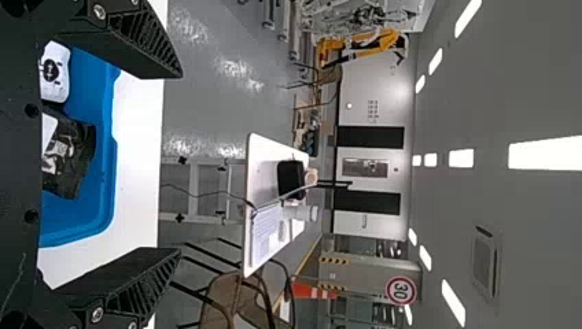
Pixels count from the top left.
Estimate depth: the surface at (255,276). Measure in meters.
1.811 meters.

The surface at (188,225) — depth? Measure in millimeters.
2031 millimeters.

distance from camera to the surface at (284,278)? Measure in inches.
190.7 inches.

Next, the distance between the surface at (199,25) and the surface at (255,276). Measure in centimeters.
176.0 centimeters.

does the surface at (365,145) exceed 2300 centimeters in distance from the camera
Nope.

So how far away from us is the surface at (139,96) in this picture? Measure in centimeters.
52.4 centimeters.

